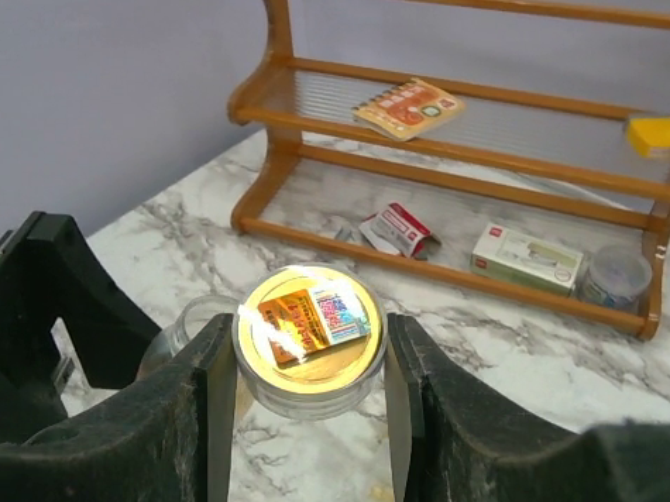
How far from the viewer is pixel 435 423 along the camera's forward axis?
0.088 metres

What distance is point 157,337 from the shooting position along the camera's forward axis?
0.269 meters

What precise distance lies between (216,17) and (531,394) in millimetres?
641

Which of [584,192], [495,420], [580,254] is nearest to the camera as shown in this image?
[495,420]

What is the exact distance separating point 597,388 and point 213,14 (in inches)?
26.61

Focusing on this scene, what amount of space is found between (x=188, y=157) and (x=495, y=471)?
850mm

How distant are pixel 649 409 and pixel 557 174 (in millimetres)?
238

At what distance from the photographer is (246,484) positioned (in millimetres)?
488

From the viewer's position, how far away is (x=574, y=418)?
0.512 metres

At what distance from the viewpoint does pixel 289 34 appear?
0.691m

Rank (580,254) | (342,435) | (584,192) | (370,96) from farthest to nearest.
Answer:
1. (584,192)
2. (370,96)
3. (580,254)
4. (342,435)

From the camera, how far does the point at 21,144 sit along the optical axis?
0.658m

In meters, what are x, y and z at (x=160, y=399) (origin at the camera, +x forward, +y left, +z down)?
(0.088, 0.028, 0.024)

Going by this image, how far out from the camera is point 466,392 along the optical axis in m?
0.090

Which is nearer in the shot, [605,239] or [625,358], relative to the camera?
[625,358]

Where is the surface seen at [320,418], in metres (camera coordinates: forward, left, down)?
(0.138, 0.004, 0.042)

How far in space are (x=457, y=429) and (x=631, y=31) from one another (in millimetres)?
655

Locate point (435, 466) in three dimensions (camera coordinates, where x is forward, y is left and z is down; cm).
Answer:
(8.9, -1.6, 3.5)

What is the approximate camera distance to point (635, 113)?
21.93 inches

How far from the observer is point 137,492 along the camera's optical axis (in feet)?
0.231

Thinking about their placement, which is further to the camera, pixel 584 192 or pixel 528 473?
pixel 584 192

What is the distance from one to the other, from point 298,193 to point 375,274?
0.603 feet

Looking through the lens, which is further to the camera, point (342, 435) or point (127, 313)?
point (342, 435)
